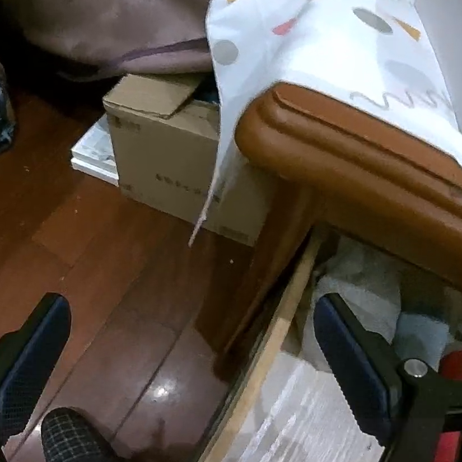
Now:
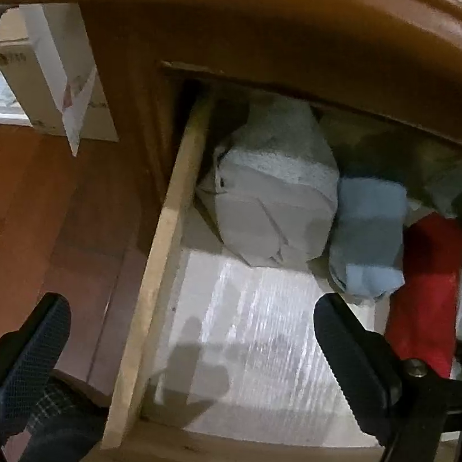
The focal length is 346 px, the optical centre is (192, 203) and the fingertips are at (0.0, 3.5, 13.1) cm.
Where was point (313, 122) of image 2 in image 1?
[391, 265]
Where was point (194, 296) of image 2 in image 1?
[270, 387]
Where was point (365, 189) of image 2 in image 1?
[418, 323]
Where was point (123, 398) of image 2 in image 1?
out of view
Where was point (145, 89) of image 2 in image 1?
[298, 232]
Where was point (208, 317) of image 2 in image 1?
[277, 405]
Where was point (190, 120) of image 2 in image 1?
[307, 249]
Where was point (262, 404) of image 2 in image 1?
out of view
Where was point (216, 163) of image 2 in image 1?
[314, 285]
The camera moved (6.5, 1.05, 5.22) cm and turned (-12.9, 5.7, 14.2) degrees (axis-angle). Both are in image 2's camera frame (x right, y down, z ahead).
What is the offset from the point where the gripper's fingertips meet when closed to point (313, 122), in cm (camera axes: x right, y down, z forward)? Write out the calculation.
Same point in image 1: (391, 265)
Lens distortion: too large to triangulate
Depth by eye ≈ 23.9 cm
Right of the camera ≈ 8.9 cm
Down from the camera ≈ -5.9 cm
From the fingertips = (right, down, depth) - fingertips = (8.9, -5.9, 23.9) - (0.0, 3.5, 13.1) = (8.9, -9.4, 10.8) cm
If I closed now, would that point be between the fingertips? no
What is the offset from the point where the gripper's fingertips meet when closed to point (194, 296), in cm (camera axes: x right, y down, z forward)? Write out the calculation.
Same point in image 1: (270, 387)
Lens distortion: too large to triangulate
Depth by eye ≈ 23.8 cm
Right of the camera ≈ 0.1 cm
Down from the camera ≈ 6.6 cm
From the fingertips = (right, down, depth) - fingertips = (0.1, 6.6, 23.8) - (0.0, 3.5, 13.1) = (0.1, 3.1, 10.7) cm
If I closed now, would that point be between the fingertips? no
